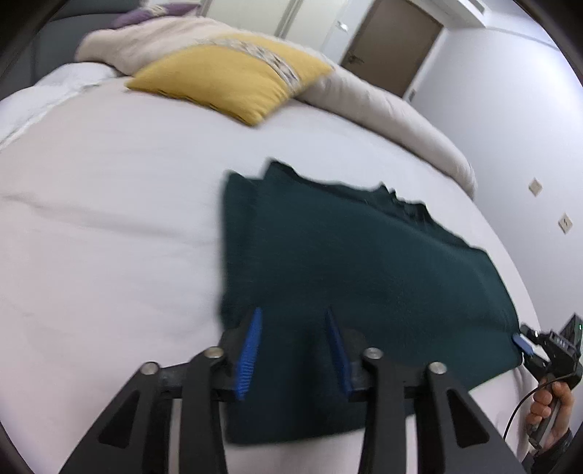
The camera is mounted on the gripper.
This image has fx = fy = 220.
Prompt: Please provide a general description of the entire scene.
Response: A dark green garment is spread on a bed covered with a pale sheet, with a gripper's dark jaws in the foreground and part of another gripper held by a hand at the right edge. Behind the garment are a yellow cushion and a rolled, cream-coloured bedding item. A pale wall with small diamond-shaped marks and a brown door-like panel are visible in the background.

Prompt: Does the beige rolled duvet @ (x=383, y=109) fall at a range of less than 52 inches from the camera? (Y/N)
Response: Y.

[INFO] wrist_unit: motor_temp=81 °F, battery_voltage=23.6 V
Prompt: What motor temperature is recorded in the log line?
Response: The recorded motor temperature is 81 °F.

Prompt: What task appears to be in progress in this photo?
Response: Folding or arranging a garment.

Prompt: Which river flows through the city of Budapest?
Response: The Danube flows through Budapest.

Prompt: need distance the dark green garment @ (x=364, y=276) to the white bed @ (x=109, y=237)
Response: 8.6 inches.

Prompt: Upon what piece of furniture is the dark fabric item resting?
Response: On a bed.

